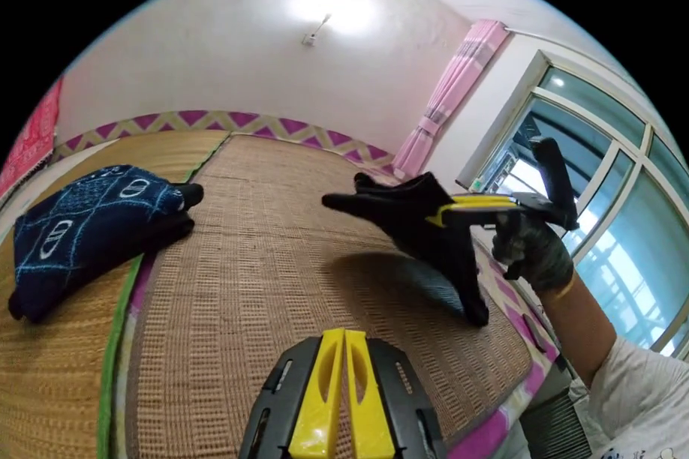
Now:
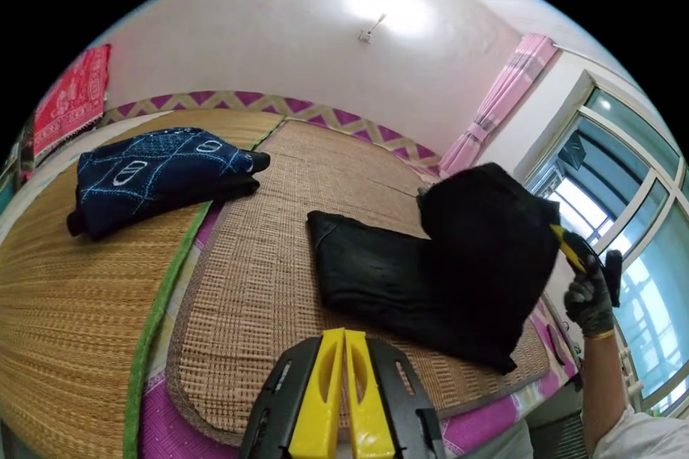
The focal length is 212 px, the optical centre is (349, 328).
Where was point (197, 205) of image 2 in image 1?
[128, 262]
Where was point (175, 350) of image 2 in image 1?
[133, 457]
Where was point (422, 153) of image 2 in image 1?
[375, 154]
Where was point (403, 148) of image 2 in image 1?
[354, 151]
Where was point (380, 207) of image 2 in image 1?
[334, 224]
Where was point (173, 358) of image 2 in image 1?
out of view
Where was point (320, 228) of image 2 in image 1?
moved
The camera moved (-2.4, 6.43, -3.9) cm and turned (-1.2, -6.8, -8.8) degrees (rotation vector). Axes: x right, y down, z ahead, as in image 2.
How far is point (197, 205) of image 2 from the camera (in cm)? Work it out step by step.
In image 1: (128, 262)
Lens distortion: too large to triangulate
Estimated depth ≈ 29.6 cm
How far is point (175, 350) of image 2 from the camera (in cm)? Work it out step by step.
In image 1: (133, 457)
Lens distortion: too large to triangulate
Estimated depth ≈ 17.8 cm
